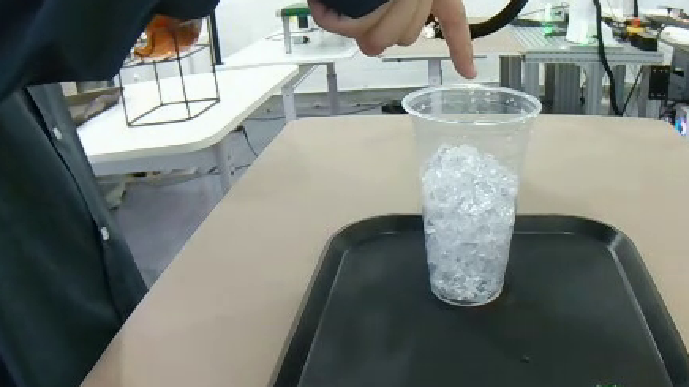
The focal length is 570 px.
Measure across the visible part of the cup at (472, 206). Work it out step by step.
Physical size ≈ 16.0 cm
Edges: (472, 86), (472, 305)
Size in the image = 305 - 86 = 219 px
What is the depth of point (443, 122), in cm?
34.5
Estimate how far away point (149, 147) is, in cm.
82.8
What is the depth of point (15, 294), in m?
0.352
